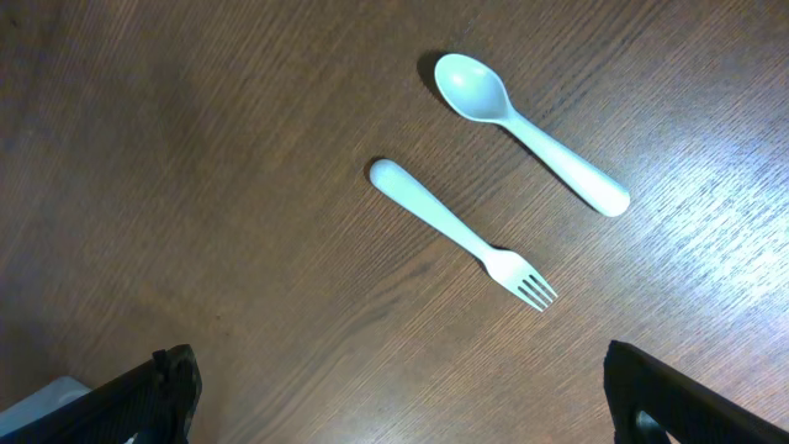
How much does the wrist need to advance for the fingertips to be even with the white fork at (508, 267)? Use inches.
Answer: 7.1
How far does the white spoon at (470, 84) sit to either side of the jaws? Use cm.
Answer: right 5.0
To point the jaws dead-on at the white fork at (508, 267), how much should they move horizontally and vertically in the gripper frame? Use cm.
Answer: right 8.5 / down 8.1
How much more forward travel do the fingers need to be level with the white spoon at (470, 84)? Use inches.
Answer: 7.8
